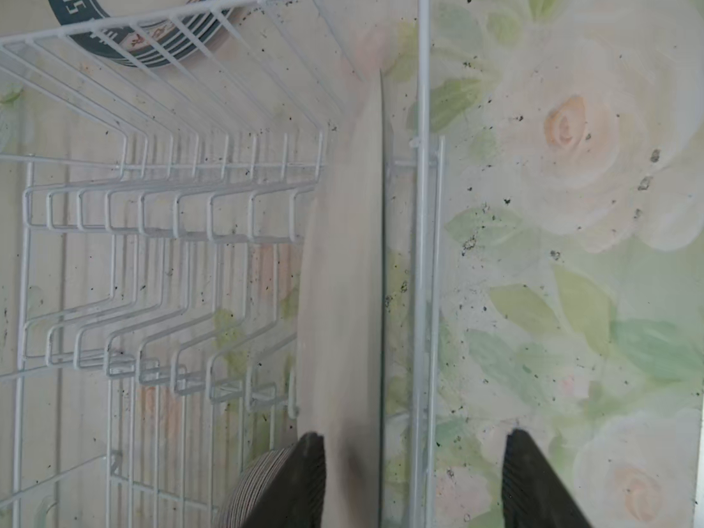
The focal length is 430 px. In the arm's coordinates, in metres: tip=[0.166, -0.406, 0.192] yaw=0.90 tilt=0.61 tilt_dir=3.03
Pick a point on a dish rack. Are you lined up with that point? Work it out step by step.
Dish rack: pixel (109, 224)
Going straight down, the gripper lands at: (513, 317)
Offset right in the image ≈ -0.333 m
Offset up in the image ≈ 0.055 m
Image right, in the arm's axes = (cos(yaw), sin(yaw)) = (cos(0.90), sin(0.90)) = (0.622, 0.783)
Image up, in the arm's axes = (-sin(yaw), cos(yaw)) = (-0.783, 0.622)
Move = offset right * image right + offset up * image up = -0.333 * (0.622, 0.783) + 0.055 * (-0.783, 0.622) = (-0.250, -0.227) m
New position = tip + move = (0.166, -0.406) + (-0.250, -0.227) = (-0.084, -0.633) m
Length of the move = sqrt((-0.250)^2 + (-0.227)^2) = 0.338 m
Lined up (within 0.02 m)? 0.338 >= 0.02, so no
